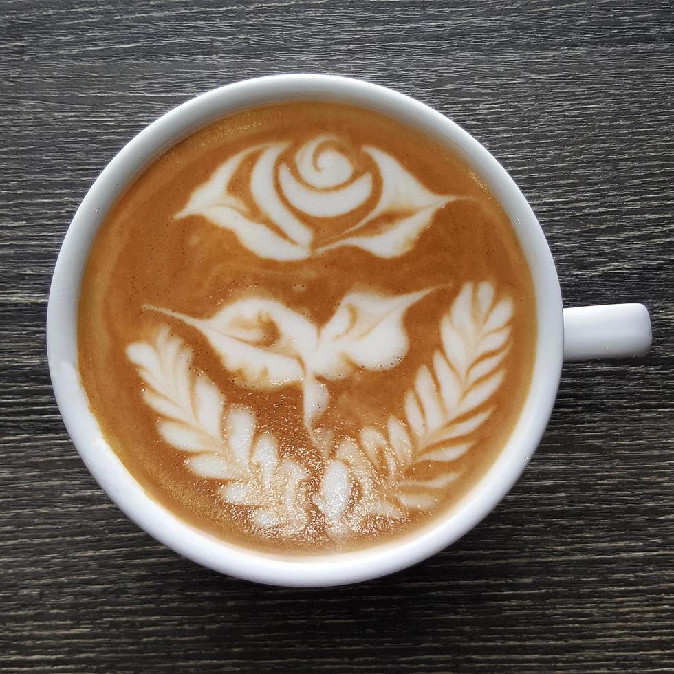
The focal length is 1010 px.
Say how far the white ceramic mug near x=525, y=434 is from point x=509, y=231. Answer in inches. Digits only.
1.7

How far into the scene is the white ceramic mug near x=525, y=434, counting from the camera? Answer in inches. Digits only.
8.5

What's the distance to point x=509, y=231 from the camera position? Answer in inches. Digits only.
8.4

please estimate depth for point x=144, y=448
Answer in inches. Digits only.
8.5

At what distance from the camera does point x=42, y=93 appear? Answer in inches. Digits only.
9.7

Quick check: how far is point x=185, y=472 from point x=144, y=448? Answer in inches. Digits only.
0.4

Depth estimate for point x=185, y=472, please. Answer in inches. Digits only.
8.5

